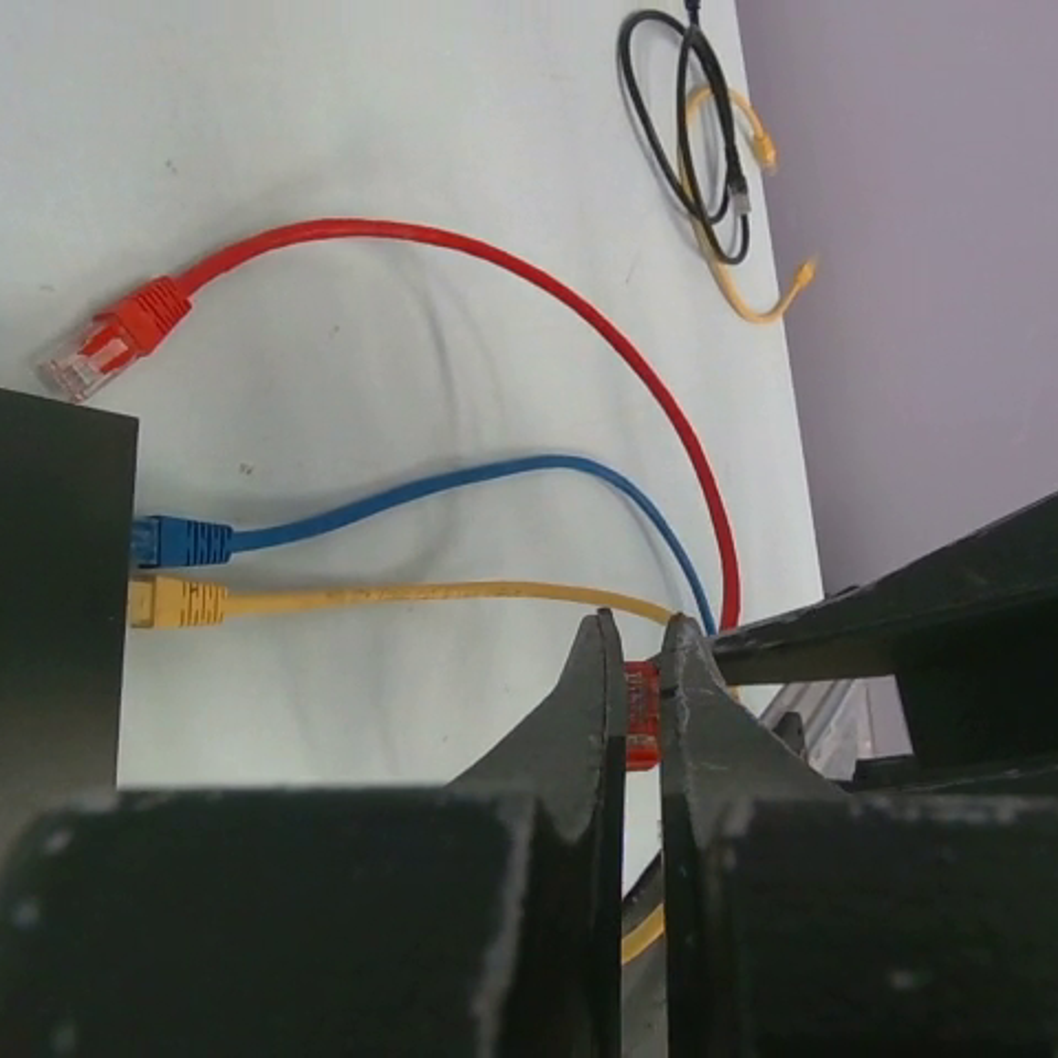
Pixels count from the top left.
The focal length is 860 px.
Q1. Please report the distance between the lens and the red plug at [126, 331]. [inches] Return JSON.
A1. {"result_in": 8.7}

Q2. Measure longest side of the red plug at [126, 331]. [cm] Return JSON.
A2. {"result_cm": 4.1}

